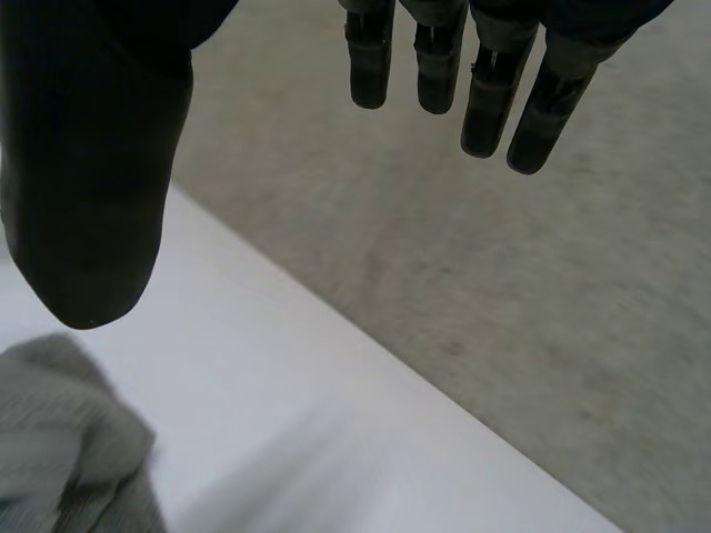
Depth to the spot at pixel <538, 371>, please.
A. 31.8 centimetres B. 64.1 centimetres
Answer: B.
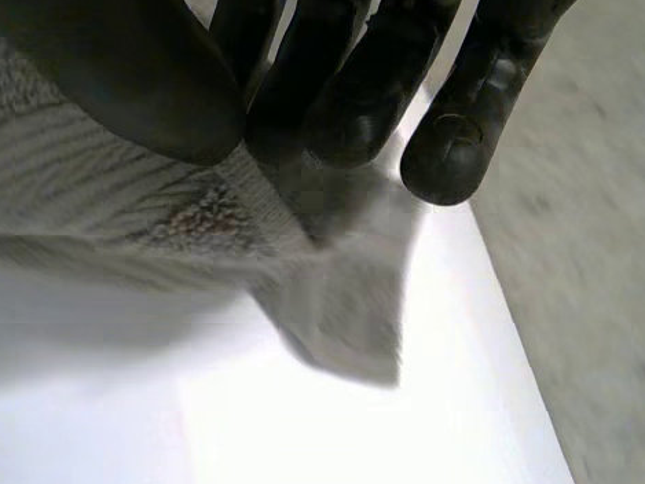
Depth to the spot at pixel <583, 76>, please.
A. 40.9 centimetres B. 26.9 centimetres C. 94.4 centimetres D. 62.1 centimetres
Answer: D.
